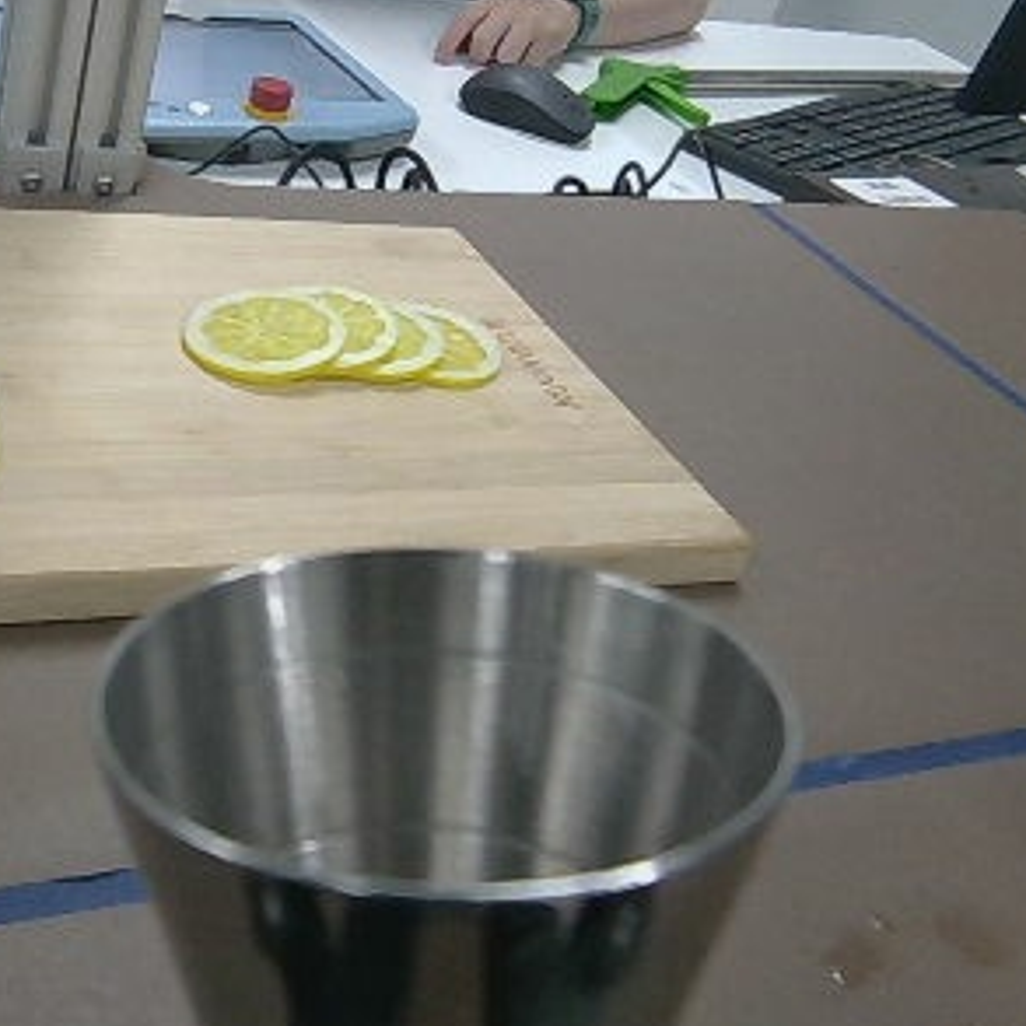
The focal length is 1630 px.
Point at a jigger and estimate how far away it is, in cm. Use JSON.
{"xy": [446, 796], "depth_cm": 14.6}
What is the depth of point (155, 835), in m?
0.110
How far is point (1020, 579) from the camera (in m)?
0.595
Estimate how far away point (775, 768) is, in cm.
11.6
